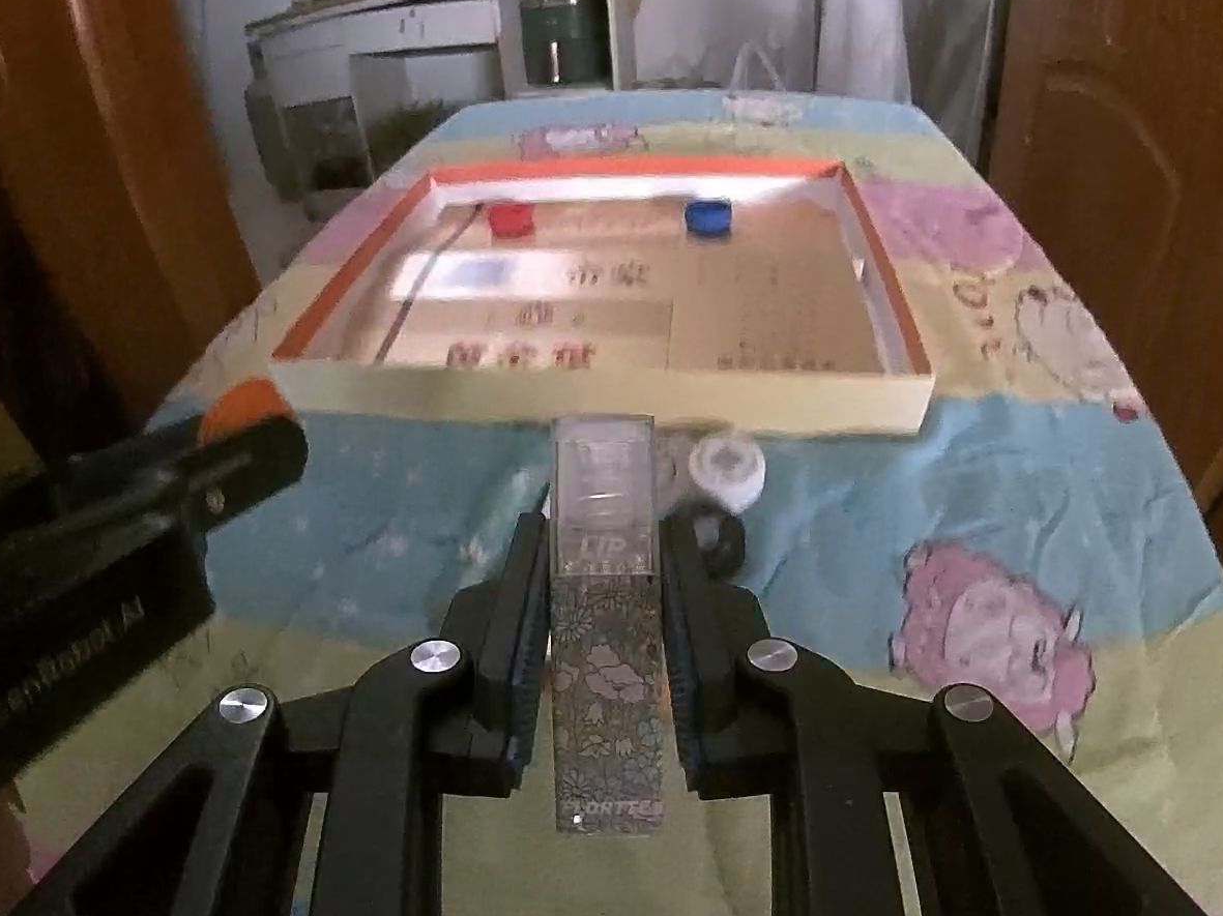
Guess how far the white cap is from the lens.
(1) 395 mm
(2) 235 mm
2
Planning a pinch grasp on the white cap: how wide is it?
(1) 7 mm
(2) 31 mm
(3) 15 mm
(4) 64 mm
2
